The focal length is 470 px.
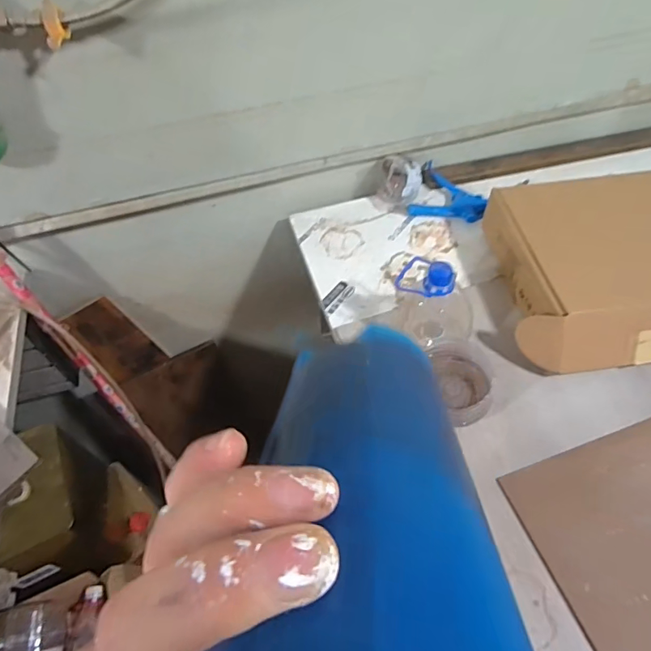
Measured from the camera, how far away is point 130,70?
61.0 centimetres

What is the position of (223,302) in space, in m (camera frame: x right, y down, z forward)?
(-0.232, -0.052, 1.055)

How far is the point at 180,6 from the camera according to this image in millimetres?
564

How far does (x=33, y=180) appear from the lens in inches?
27.07

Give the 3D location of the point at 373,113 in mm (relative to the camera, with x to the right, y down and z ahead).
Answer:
(80, -350, 768)

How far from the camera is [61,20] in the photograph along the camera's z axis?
507mm

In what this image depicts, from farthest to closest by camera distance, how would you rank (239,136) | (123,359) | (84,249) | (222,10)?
1. (123,359)
2. (84,249)
3. (239,136)
4. (222,10)

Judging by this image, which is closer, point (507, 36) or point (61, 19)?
point (61, 19)

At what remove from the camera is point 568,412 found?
24.68 inches

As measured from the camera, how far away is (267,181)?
82.9 cm

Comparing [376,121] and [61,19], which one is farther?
[376,121]

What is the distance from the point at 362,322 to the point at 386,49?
1.368 ft

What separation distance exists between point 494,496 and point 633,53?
0.81 m

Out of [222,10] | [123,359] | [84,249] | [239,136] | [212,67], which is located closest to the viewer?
[222,10]

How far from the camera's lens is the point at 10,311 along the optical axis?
2.566 ft

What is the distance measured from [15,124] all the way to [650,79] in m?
1.08

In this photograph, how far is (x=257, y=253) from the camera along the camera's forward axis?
0.98m

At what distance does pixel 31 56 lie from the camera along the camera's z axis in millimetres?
565

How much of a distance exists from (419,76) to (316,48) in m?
0.17

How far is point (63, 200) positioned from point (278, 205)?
372 mm

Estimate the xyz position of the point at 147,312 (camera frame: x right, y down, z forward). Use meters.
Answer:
(-0.389, -0.027, 1.018)

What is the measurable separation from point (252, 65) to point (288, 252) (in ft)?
1.19
